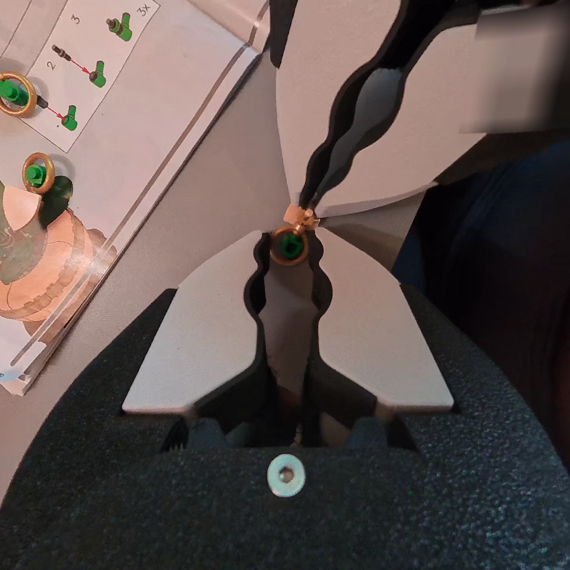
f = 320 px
1. Could you check if point column 461, row 151 is closer to the camera than 36 mm?
no
2. From where this photo was taken, how far away is point column 186, row 153 in millimeters?
143
3. So how far away from us is point column 314, row 2 in this picture in millimeters?
75
